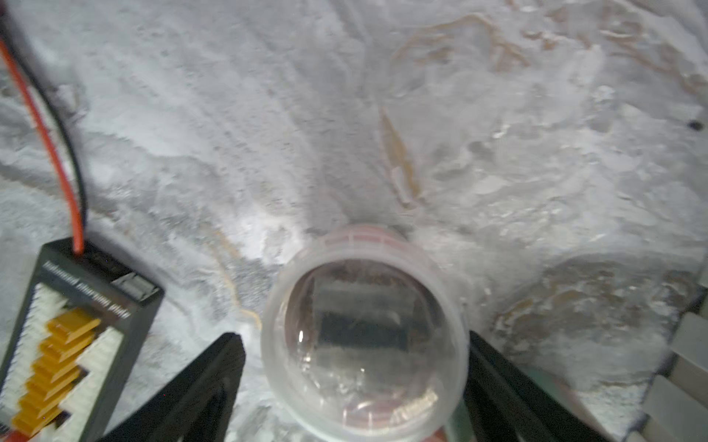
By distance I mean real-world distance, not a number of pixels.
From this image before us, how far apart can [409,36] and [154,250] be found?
0.19 metres

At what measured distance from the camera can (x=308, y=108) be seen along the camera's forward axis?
13.2cm

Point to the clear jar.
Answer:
(364, 336)

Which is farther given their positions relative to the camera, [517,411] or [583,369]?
[583,369]

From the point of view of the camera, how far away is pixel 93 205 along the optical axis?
0.15 metres

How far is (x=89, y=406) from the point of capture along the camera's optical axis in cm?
15.7

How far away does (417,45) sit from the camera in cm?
12.3

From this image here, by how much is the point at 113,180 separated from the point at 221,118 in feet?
0.26

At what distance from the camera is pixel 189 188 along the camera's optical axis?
5.71 inches

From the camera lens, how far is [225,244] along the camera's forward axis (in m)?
0.15

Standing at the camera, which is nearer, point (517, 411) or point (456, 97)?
point (517, 411)

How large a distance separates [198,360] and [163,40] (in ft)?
0.49

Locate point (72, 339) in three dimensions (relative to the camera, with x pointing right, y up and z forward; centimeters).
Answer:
(-15.8, -7.1, 14.1)

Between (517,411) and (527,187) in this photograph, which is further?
(527,187)

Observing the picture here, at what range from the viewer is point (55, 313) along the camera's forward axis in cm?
15.2

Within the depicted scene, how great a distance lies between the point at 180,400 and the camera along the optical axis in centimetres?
6.5

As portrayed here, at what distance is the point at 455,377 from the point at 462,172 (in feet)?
0.29

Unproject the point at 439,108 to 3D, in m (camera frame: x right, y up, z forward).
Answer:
(0.046, 0.047, 0.127)
